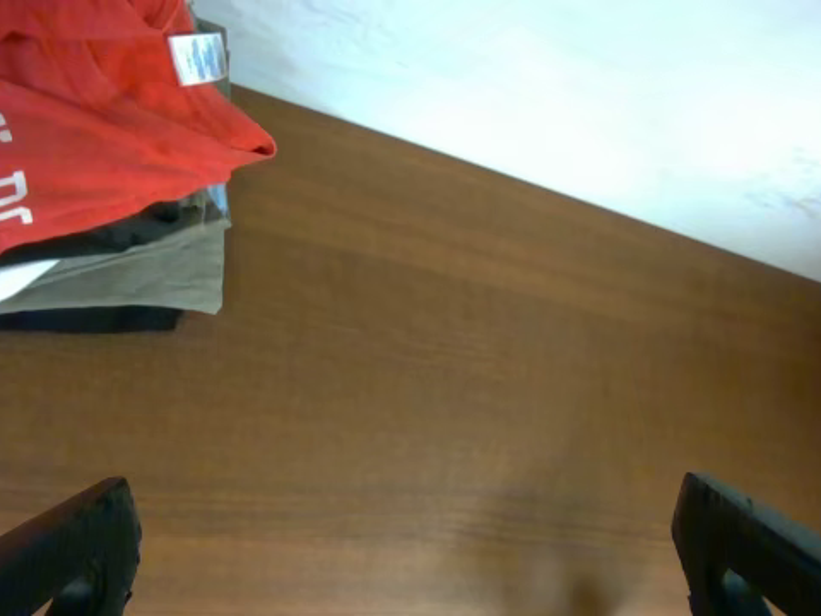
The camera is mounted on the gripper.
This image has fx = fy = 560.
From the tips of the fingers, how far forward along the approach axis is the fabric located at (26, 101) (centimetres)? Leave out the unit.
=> 32.1
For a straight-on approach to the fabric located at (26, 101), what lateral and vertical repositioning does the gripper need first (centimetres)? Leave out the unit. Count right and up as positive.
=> -25.9, +3.5
